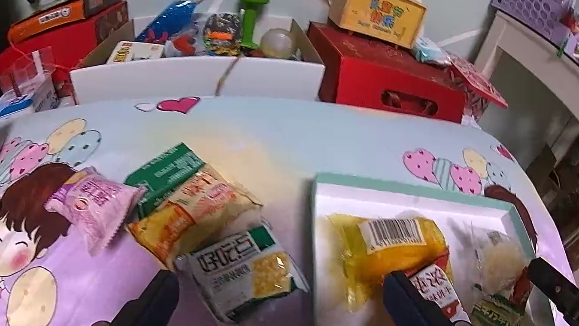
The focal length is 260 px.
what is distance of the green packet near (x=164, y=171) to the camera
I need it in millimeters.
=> 210 millimeters.
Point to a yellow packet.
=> (x=392, y=248)
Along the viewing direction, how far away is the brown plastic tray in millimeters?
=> I don't see the brown plastic tray anywhere in the frame.
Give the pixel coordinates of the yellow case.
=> (x=374, y=12)
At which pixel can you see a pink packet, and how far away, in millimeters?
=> (x=96, y=205), 156 millimeters
